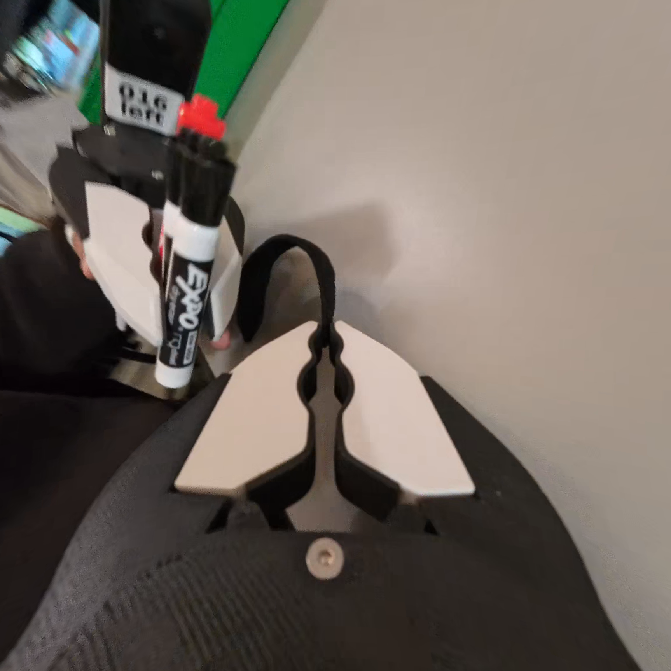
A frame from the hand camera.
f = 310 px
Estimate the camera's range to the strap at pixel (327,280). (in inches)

5.7 inches

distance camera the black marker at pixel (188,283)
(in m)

0.130 meters

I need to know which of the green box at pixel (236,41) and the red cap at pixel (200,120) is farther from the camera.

the green box

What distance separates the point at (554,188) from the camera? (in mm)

134 millimeters

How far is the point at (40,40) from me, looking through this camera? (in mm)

2962 millimeters

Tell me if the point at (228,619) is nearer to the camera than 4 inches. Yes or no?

yes

